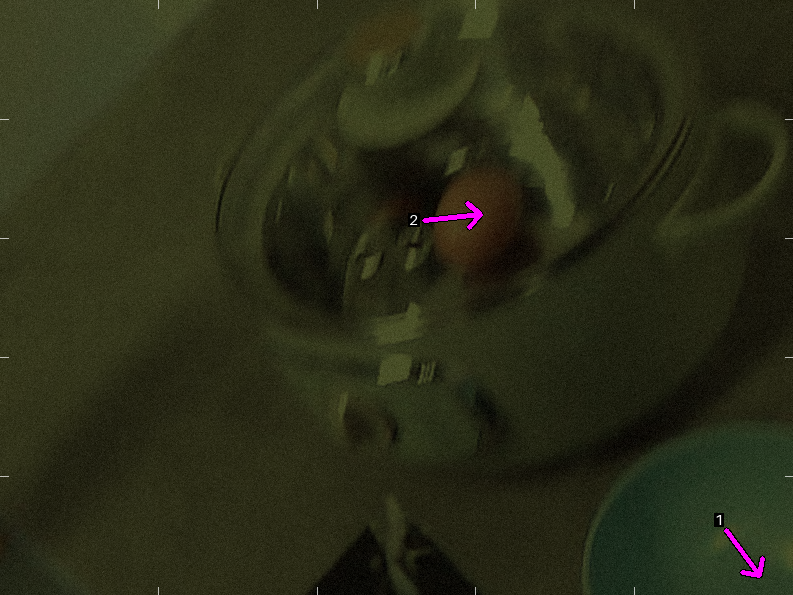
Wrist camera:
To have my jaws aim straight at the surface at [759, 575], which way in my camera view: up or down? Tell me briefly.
Down.

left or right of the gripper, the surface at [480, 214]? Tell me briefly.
It's right for the surface at [480, 214].

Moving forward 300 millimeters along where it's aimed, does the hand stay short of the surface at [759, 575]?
no

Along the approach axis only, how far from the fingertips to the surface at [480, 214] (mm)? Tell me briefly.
Close to 337 millimeters.

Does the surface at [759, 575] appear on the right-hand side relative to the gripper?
yes

